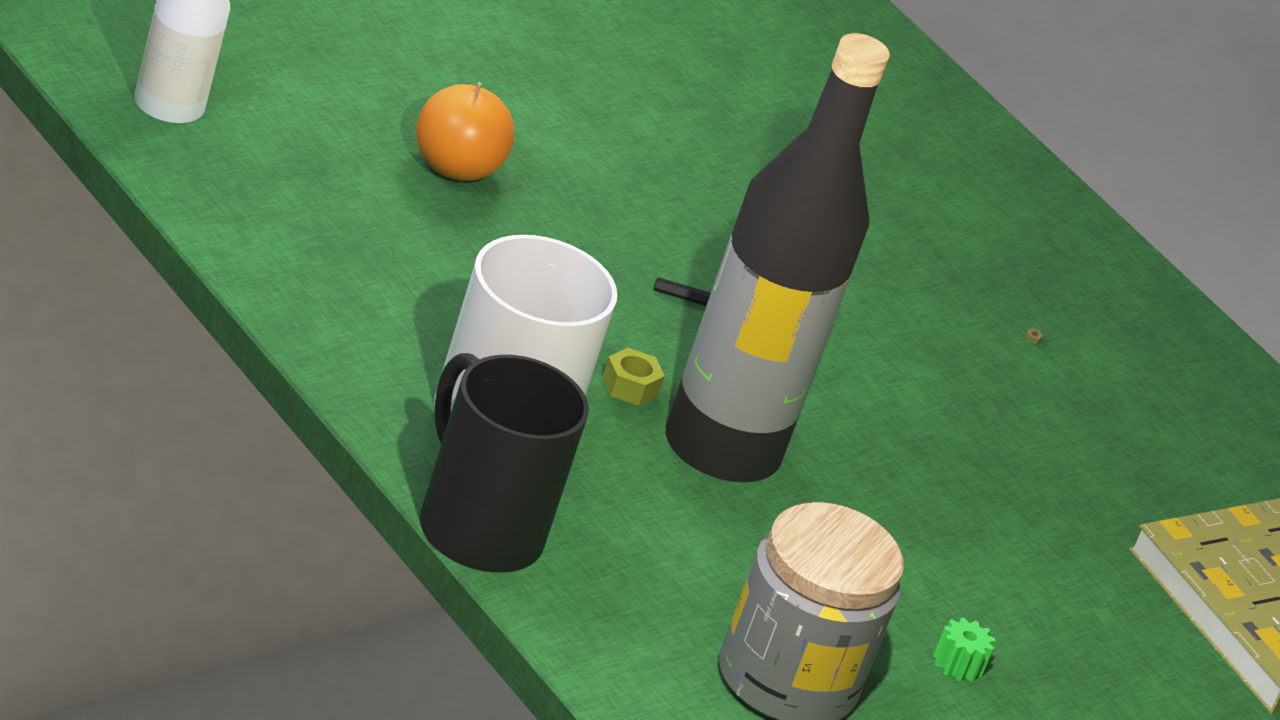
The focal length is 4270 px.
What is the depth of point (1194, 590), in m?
2.636
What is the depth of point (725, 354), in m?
2.579
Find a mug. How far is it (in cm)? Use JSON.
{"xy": [500, 459], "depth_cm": 244.7}
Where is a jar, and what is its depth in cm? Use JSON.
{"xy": [812, 613], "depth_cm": 240.5}
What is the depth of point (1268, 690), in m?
2.590
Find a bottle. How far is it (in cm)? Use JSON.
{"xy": [780, 285], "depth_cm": 253.9}
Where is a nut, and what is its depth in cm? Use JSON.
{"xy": [633, 376], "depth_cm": 265.7}
